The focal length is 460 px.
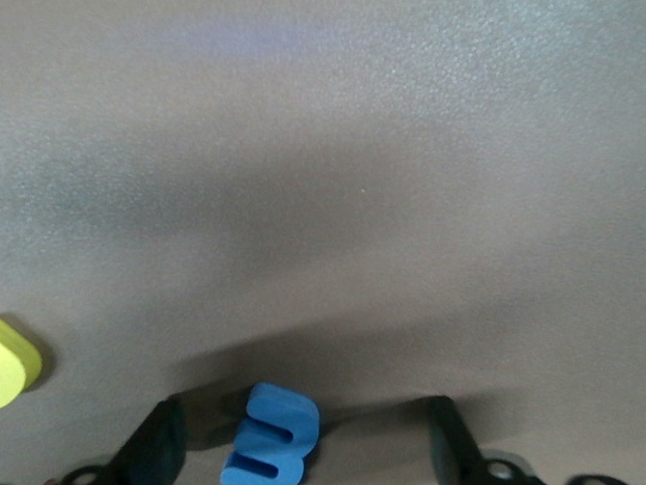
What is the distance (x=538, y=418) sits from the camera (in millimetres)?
145

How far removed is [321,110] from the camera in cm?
12.4

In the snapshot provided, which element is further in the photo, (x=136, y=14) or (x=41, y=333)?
(x=41, y=333)

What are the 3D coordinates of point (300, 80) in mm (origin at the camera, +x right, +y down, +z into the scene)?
(-6, -43, 123)

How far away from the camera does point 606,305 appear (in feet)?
0.44

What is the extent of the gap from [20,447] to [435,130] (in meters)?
0.17

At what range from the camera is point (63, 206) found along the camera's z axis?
0.439 ft

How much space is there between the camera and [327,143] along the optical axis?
0.415 ft

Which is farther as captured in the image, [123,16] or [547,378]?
[547,378]

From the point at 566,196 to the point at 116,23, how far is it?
0.428 feet

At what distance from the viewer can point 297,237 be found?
0.437ft

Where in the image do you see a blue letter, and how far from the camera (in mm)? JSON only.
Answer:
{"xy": [269, 445], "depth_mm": 143}

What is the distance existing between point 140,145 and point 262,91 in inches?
1.47

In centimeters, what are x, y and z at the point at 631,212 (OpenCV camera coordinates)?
(8.8, -0.9, 12.8)

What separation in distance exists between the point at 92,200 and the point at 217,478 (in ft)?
0.32

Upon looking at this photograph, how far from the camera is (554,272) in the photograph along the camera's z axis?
0.13 metres

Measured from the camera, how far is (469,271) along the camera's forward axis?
0.439 ft
